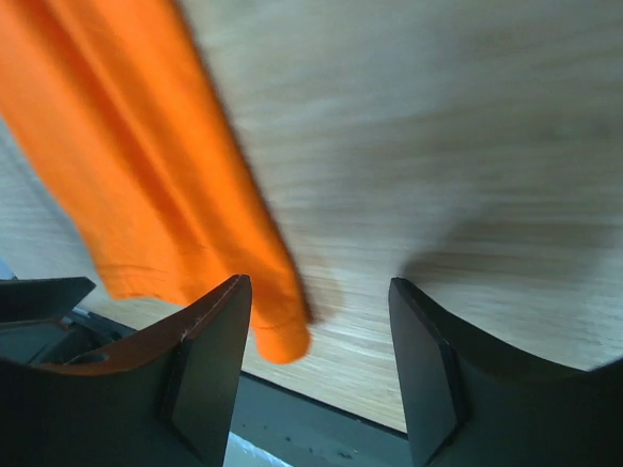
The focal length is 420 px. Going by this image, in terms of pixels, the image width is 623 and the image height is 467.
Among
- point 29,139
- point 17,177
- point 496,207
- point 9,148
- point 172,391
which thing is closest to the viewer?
point 172,391

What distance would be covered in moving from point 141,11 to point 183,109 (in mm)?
34

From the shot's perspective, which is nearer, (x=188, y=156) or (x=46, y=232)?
(x=188, y=156)

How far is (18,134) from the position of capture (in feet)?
0.896

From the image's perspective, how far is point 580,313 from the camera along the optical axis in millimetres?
112

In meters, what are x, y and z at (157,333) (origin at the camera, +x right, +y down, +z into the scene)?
(-0.032, 0.021, 0.088)

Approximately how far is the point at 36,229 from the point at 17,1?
1.005 ft

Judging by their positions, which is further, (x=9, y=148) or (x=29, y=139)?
(x=9, y=148)

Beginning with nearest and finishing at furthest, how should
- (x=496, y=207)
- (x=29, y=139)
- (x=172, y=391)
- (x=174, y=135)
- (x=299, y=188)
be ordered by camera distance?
(x=172, y=391) < (x=496, y=207) < (x=299, y=188) < (x=174, y=135) < (x=29, y=139)

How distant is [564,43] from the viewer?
79 mm

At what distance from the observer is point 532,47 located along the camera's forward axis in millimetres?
83

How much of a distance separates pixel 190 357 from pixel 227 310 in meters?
0.029

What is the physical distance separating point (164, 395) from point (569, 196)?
96 mm

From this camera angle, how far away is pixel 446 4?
88 mm

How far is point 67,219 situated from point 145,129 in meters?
0.213

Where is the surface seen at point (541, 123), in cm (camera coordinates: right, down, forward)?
(5.1, -2.4, 9.0)

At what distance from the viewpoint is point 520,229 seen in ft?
0.355

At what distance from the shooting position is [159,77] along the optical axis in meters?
0.157

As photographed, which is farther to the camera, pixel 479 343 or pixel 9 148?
pixel 9 148

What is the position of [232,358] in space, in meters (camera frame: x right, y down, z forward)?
(-0.022, 0.035, 0.119)

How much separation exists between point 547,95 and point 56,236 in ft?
1.408

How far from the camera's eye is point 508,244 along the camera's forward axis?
11.3 cm

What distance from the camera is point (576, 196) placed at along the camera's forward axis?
9.5 cm
